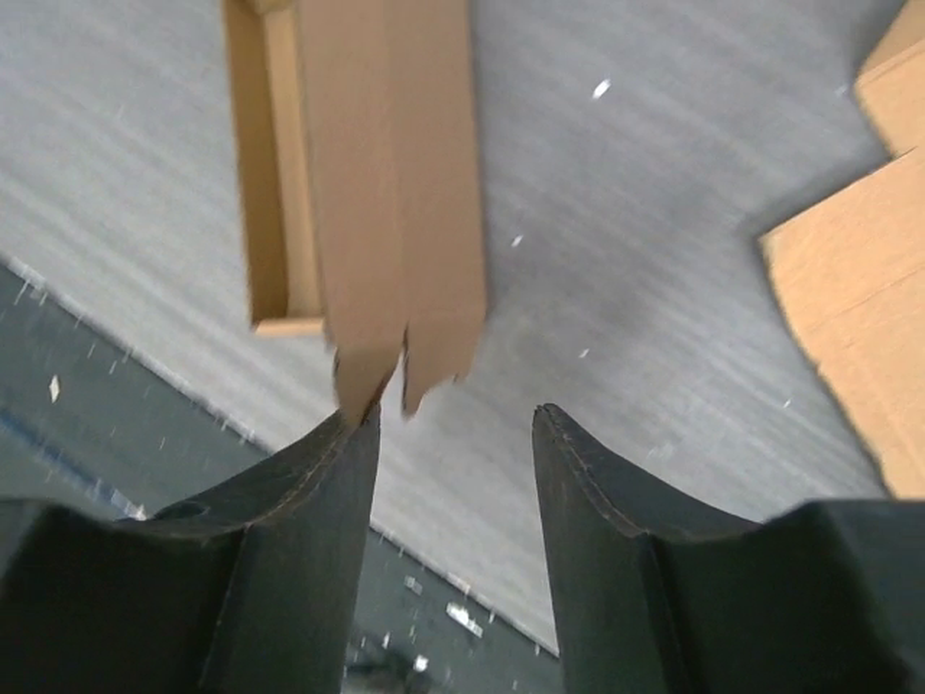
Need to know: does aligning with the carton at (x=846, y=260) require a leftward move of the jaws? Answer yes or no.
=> No.
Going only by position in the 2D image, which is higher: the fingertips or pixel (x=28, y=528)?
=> The fingertips.
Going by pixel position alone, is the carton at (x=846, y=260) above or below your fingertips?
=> Above.
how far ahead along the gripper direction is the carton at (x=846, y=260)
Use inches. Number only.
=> 2.5
